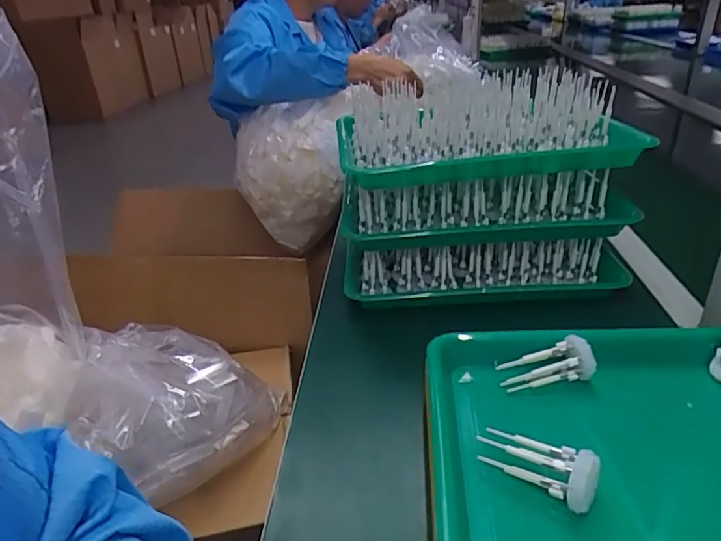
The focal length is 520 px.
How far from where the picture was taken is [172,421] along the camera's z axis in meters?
0.600

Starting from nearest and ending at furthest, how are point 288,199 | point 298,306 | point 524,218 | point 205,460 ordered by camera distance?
point 524,218 < point 205,460 < point 298,306 < point 288,199

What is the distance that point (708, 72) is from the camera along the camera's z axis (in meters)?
2.177

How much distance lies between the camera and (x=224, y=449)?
65.5 centimetres

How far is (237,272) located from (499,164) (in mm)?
534

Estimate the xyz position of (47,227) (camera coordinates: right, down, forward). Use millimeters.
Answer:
(-362, -50, 600)

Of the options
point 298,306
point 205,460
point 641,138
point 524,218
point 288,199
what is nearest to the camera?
point 641,138

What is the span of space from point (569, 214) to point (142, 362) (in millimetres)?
555

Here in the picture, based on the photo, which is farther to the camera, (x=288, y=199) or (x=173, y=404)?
(x=288, y=199)

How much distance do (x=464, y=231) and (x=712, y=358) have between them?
25.2cm

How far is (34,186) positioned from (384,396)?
1.456ft

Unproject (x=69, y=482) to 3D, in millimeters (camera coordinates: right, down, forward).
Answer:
(-176, 129, 315)

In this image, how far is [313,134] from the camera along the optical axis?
0.983 metres

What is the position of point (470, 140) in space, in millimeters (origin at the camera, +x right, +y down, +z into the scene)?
(129, -153, 610)

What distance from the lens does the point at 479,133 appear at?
1.972 ft

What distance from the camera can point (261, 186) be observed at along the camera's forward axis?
1.033 metres

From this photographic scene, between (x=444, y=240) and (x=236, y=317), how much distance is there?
49.0cm

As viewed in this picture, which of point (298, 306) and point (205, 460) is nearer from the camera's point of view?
point (205, 460)

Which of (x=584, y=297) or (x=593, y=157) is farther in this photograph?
(x=584, y=297)

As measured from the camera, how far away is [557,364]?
0.434 meters

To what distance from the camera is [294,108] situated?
1.001 meters

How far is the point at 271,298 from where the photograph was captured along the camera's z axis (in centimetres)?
90.0

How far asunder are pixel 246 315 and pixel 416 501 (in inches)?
23.52
